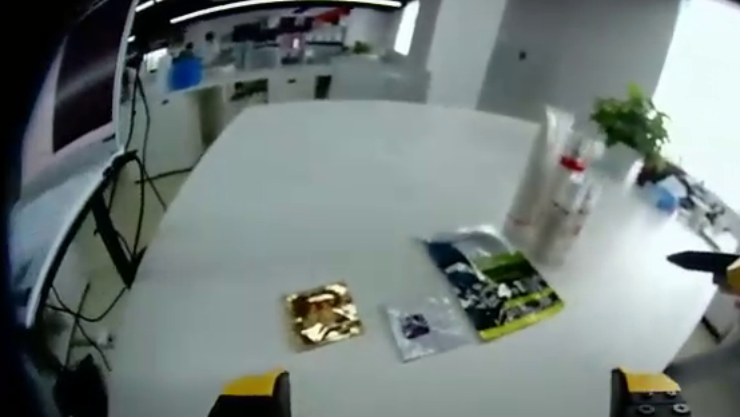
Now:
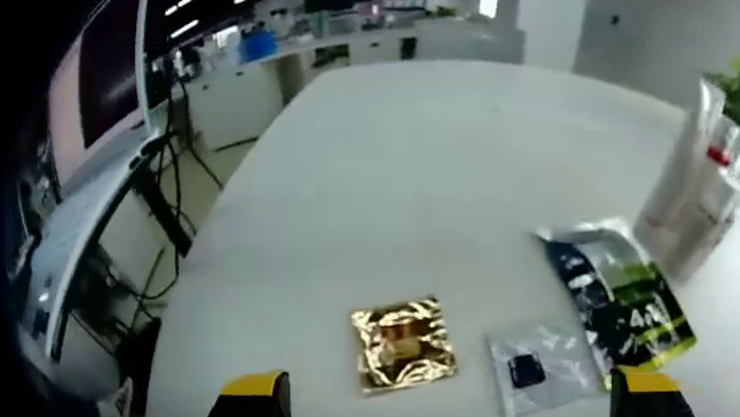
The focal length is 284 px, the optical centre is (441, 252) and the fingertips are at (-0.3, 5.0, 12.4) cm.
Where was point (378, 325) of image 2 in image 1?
[302, 302]
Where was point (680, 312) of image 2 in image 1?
[546, 285]
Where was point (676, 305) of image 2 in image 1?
[542, 280]
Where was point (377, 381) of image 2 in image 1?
[304, 341]
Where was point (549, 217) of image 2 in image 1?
[432, 225]
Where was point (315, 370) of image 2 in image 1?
[255, 341]
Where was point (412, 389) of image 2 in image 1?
[330, 345]
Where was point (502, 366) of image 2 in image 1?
[397, 326]
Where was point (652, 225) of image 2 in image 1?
[517, 223]
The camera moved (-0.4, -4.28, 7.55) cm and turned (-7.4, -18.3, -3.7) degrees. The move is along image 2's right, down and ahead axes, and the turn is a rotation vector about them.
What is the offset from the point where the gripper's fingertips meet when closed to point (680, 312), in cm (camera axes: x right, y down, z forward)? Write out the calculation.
Match in image 1: (546, 285)
Lens distortion: too large to triangulate
Depth ~ 18.9 cm
Right of the camera ~ 22.2 cm
Down from the camera ~ 5.5 cm
Offset = (right, down, depth) - fingertips = (22.2, 5.5, 18.9) - (-0.3, 5.0, 12.4) = (22.5, 0.5, 6.5) cm
If I closed now, would that point be between the fingertips? no
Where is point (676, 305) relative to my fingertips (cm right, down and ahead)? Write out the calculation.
Match in image 1: (542, 280)
Lens distortion: too large to triangulate
Depth ~ 19.4 cm
Right of the camera ~ 22.0 cm
Down from the camera ~ 4.9 cm
Offset = (right, down, depth) - fingertips = (22.0, 4.9, 19.4) - (-0.3, 5.0, 12.4) = (22.3, -0.1, 7.0) cm
If I closed now, would that point be between the fingertips? no
